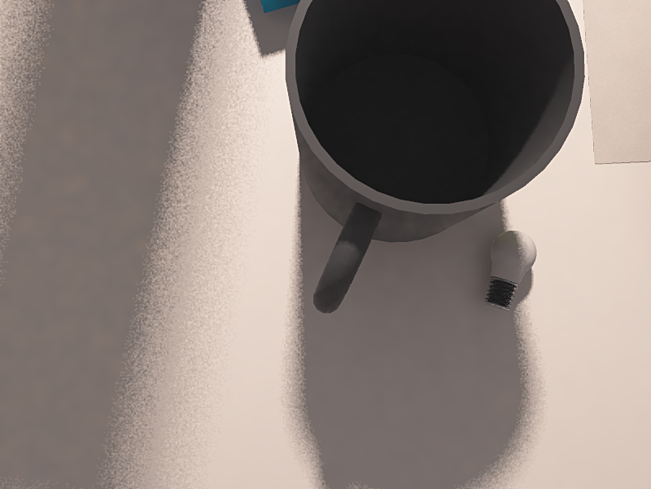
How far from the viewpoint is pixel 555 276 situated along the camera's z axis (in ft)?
1.00

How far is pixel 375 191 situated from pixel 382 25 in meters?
0.10

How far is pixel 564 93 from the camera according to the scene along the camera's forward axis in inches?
8.14

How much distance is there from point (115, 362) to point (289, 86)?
6.45 inches

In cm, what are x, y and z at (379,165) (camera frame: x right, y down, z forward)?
(2.4, -3.5, 30.4)

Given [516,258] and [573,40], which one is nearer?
[573,40]

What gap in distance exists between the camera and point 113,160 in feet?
1.01

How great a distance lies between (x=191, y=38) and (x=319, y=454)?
195 millimetres

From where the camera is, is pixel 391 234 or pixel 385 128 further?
pixel 385 128

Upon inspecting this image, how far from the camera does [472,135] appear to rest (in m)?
0.30

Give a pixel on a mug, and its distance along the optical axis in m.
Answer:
(425, 112), 0.306 m

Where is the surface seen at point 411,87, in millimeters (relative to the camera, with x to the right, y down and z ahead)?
(39, -70, 306)

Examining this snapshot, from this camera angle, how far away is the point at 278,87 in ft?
1.02

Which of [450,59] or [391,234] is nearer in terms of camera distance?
[391,234]

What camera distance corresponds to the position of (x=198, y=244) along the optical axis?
1.002ft

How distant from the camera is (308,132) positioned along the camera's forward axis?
198mm

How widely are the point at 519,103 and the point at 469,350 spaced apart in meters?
0.11

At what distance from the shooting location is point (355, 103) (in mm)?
306
